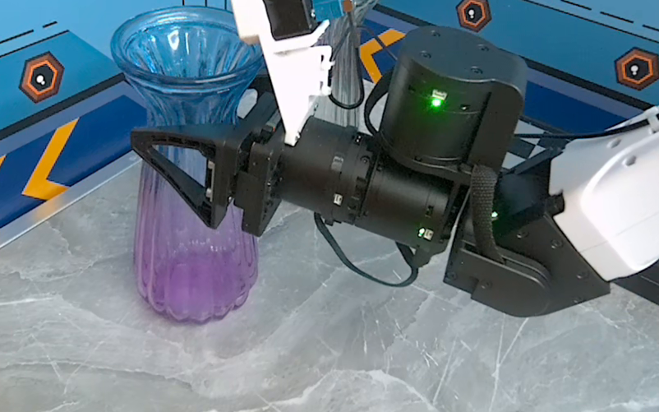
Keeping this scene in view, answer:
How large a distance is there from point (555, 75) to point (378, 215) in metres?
0.477

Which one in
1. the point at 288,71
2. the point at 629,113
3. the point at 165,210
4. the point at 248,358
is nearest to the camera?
the point at 288,71

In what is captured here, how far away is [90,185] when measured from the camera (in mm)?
571

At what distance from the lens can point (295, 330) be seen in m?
0.468

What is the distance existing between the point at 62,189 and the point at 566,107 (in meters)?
0.615

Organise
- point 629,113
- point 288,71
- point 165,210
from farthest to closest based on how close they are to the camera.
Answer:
point 629,113, point 165,210, point 288,71

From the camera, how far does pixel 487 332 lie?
0.500 m

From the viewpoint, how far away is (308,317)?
0.481m

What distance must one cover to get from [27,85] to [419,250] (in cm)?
38.4

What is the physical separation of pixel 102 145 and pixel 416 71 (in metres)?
0.431

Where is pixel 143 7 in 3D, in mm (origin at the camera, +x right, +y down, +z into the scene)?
(-201, -198, 560)

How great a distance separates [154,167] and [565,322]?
1.252ft

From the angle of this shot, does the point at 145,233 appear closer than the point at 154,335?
Yes

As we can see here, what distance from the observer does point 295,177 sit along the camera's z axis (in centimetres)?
34.4

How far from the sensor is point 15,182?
51.9 centimetres

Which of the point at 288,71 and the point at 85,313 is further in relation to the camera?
the point at 85,313

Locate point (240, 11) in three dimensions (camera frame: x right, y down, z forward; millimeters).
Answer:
(-52, -103, 303)

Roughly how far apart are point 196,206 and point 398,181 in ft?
0.424

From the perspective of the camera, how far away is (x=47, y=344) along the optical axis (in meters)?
0.422

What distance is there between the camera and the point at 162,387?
0.414 metres

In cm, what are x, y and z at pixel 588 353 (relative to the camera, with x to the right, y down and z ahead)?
(21.4, 11.4, 50.0)

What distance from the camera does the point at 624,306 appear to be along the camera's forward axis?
54.5 centimetres
